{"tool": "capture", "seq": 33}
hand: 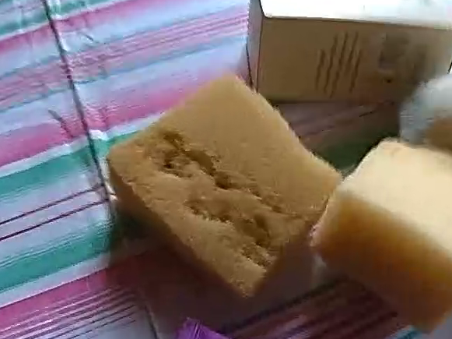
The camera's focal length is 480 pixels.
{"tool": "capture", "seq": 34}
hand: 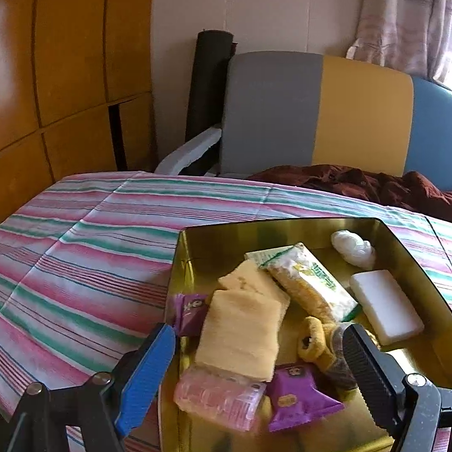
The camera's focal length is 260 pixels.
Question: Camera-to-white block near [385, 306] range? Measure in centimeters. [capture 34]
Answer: 25.7 centimetres

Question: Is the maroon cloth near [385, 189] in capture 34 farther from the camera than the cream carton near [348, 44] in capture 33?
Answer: yes

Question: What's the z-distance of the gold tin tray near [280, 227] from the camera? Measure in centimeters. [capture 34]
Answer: 32.7 centimetres

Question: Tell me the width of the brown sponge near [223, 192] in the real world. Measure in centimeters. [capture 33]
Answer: 7.0 centimetres

